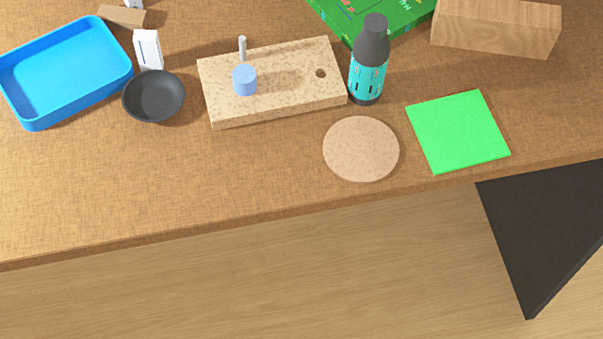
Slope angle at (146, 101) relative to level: 0°
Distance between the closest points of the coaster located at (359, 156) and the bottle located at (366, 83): 18 millimetres
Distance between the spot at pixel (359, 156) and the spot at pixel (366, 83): 95 millimetres
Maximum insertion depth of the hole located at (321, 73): 11 millimetres
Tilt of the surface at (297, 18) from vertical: 90°
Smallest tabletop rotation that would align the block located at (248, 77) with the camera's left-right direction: 15°
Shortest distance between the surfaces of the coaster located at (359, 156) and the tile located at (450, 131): 28 millimetres
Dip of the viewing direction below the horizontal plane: 61°
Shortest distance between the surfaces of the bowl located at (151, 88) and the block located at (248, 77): 24 millimetres
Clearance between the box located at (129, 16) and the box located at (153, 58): 49 millimetres
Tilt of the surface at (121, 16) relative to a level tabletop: 2°
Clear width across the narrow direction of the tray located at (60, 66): 113 millimetres
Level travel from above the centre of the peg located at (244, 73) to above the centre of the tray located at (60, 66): 246 millimetres
